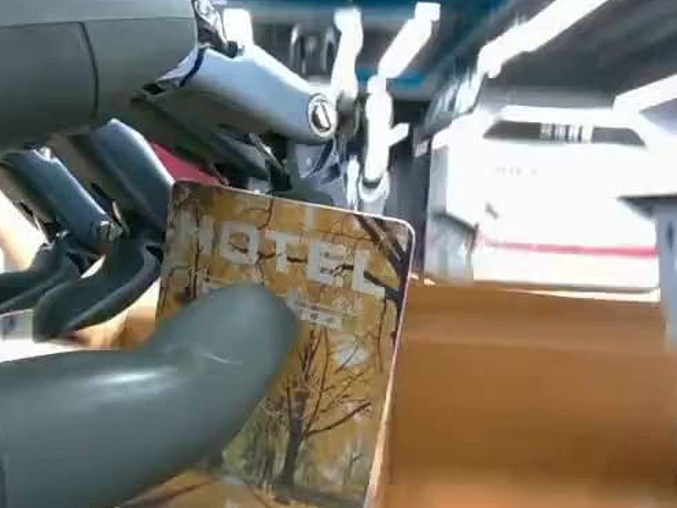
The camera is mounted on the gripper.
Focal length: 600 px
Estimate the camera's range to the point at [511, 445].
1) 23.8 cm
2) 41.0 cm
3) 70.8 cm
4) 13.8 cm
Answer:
1
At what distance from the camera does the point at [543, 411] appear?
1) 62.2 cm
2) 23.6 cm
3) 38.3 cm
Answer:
2
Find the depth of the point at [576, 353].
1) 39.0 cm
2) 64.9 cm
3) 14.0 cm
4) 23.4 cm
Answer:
4
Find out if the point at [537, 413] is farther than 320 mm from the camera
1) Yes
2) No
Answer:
2
